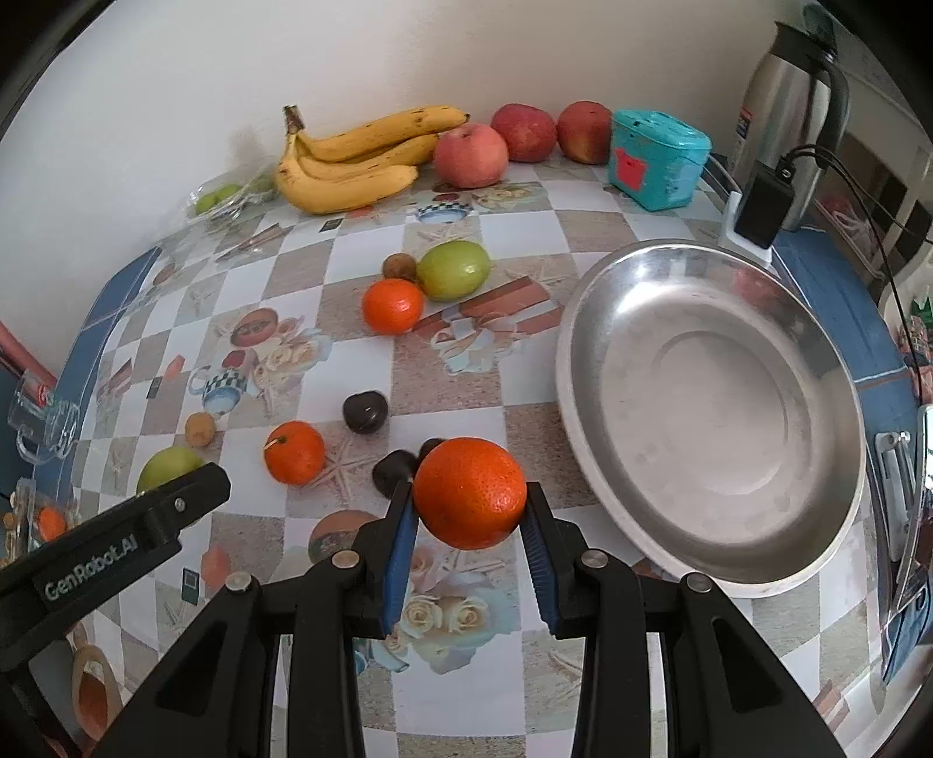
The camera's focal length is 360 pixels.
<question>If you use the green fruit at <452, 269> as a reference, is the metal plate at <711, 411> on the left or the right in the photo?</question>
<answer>right</answer>
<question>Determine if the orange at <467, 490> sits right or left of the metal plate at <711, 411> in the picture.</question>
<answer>left</answer>
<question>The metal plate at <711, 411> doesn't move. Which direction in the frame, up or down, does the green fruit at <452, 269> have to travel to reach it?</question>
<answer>down</answer>
